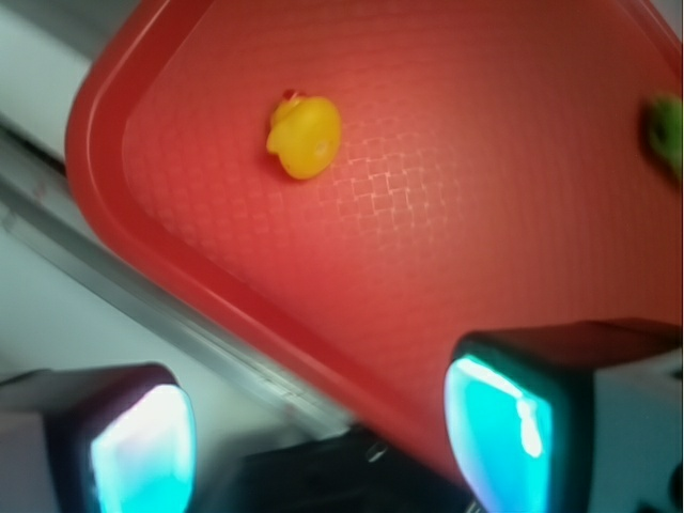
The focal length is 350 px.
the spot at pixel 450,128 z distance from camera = 16.7 centimeters
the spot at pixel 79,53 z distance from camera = 14.8 centimeters
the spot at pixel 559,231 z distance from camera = 17.7 centimeters
